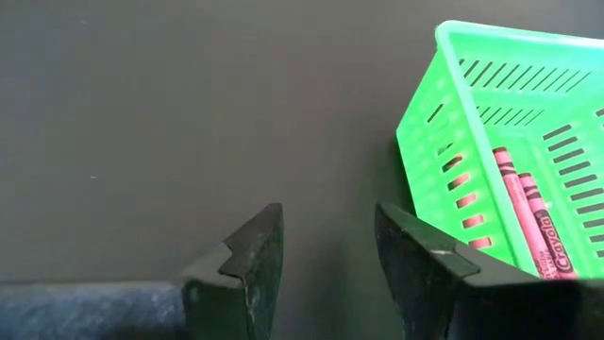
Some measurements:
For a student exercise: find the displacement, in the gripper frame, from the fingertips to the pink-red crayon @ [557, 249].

10.5 centimeters right, 2.6 centimeters down and 2.1 centimeters forward.

